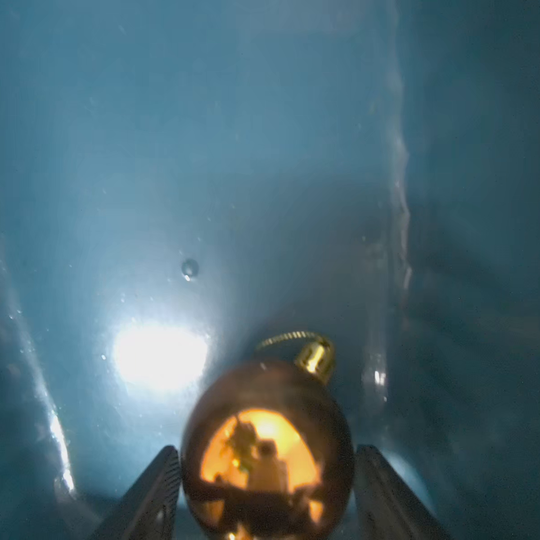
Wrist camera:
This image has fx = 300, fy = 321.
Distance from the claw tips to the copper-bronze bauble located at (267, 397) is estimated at 2.3 cm.
